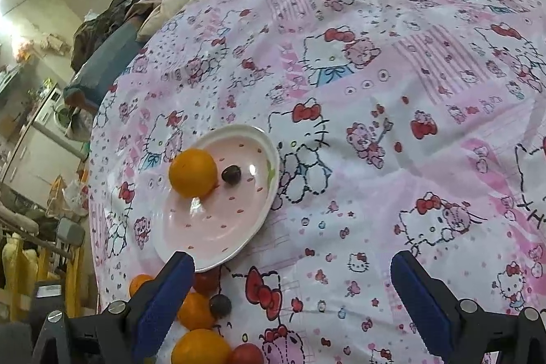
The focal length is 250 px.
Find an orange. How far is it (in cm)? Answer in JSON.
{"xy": [193, 170], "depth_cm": 29.2}
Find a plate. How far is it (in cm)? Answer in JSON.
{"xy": [212, 228], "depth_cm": 29.1}
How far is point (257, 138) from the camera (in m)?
0.305
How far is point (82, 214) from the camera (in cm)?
149.0
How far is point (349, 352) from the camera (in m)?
0.157
